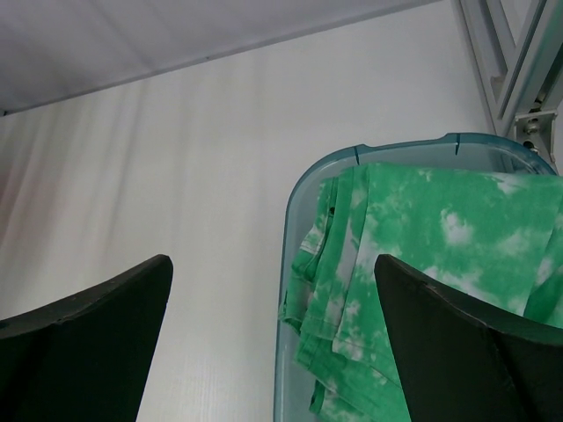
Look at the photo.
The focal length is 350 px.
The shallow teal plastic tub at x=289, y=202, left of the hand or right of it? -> right
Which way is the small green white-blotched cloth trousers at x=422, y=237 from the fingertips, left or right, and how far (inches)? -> right: 5.1 in
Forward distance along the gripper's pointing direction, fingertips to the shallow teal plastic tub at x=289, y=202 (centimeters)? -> 16.9 cm
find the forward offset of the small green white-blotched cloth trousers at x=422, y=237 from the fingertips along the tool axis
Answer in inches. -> 3.9 in
